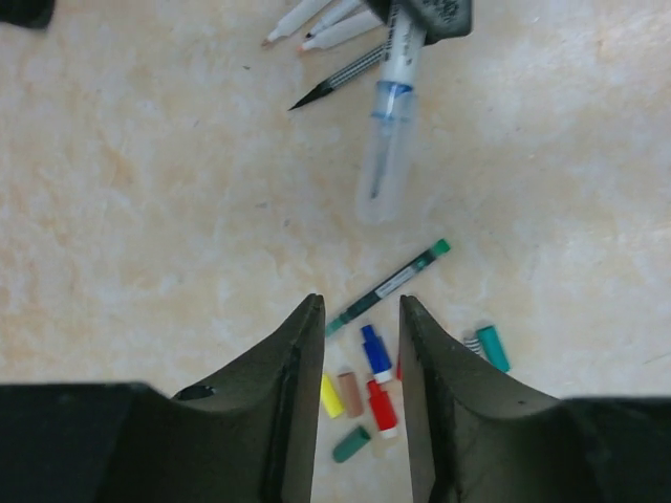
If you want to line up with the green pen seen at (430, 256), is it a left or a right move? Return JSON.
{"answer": "right"}
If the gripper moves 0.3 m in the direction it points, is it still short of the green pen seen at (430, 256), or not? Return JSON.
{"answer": false}
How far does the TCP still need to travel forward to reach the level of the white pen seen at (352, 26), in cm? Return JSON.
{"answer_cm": 24.3}
